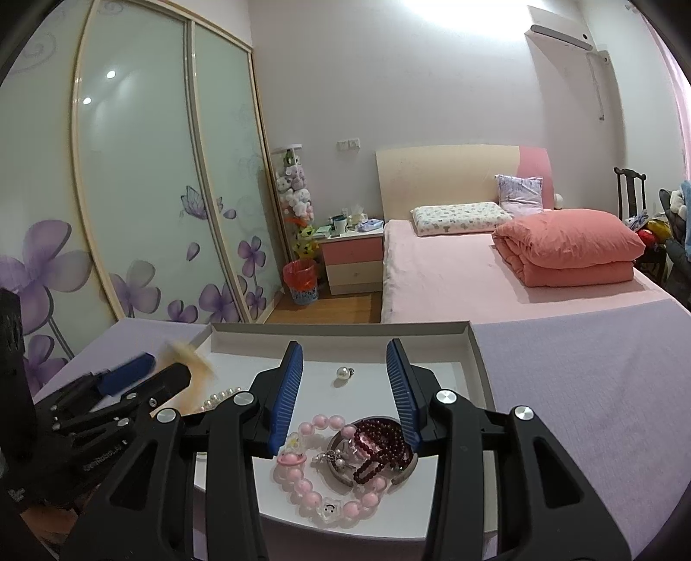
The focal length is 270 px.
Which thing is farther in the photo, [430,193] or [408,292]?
[430,193]

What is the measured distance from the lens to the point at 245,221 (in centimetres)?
171.9

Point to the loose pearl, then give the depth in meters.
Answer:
[341, 372], 0.252 meters

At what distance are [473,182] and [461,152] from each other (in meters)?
0.246

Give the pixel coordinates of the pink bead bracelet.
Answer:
[328,474]

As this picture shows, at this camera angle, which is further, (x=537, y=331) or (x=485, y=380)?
(x=537, y=331)

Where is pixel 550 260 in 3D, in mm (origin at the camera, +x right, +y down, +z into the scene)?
(768, -73, 782)

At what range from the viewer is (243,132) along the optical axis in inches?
65.35

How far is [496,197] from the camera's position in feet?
5.810

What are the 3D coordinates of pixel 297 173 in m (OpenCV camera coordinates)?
(-0.360, -0.808, 1.881)

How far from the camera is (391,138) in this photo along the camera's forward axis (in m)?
1.829

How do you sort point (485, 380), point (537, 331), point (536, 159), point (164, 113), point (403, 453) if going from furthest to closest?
point (536, 159), point (164, 113), point (537, 331), point (485, 380), point (403, 453)

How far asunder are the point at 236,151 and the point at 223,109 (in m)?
0.331

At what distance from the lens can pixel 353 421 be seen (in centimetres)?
20.3

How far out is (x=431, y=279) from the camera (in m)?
1.092

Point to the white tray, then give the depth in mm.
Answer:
(480, 367), 197 mm

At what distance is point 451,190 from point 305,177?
3.827ft

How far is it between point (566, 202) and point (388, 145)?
5.510 feet

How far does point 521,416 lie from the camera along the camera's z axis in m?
0.055

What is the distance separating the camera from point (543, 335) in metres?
0.244
